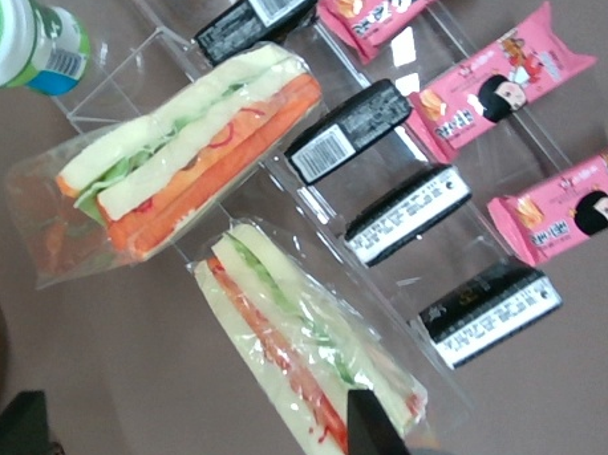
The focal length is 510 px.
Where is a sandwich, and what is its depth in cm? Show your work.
Location: (309, 350)
Edge pixels: (262, 385), (349, 307)
Span in pixels = sqrt((349 - 262)^2 + (385 - 307)^2) = 117 px
Physical span: about 5.6 cm
Depth = focal length * physical span / span in pixels = 510 * 5.6 / 117 = 24.4 cm
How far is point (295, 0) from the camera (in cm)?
28.3
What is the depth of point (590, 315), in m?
0.42
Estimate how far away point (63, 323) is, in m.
0.50
